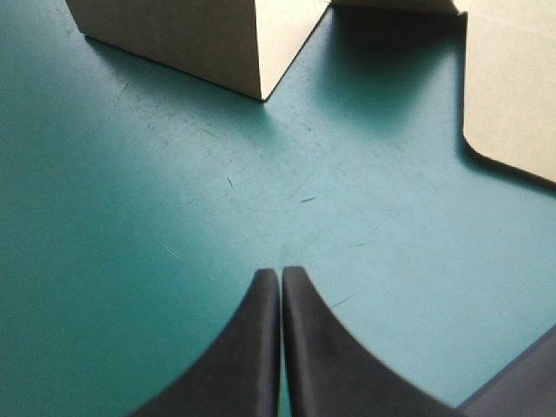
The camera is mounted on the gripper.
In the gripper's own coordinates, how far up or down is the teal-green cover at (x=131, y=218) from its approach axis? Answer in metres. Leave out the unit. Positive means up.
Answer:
-0.043
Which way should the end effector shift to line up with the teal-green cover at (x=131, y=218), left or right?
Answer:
left
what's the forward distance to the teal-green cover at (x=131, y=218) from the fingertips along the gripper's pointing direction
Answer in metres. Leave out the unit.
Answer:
0.147
